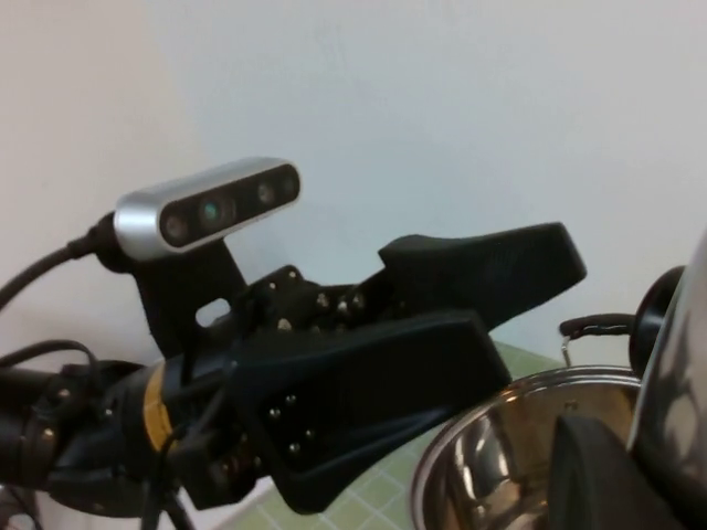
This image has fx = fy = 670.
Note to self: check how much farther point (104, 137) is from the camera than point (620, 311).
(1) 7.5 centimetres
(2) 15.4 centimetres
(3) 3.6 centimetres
2
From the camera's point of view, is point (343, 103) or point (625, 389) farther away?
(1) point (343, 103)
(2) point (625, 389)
1
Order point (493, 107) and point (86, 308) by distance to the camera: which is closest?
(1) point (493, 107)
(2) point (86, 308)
1
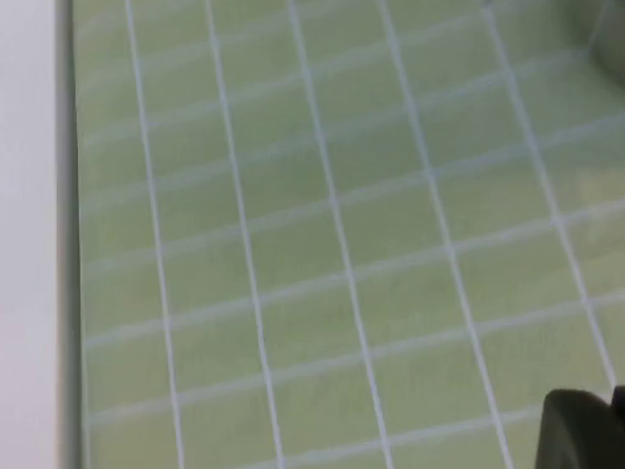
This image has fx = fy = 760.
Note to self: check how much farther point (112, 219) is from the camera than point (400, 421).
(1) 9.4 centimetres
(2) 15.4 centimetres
1
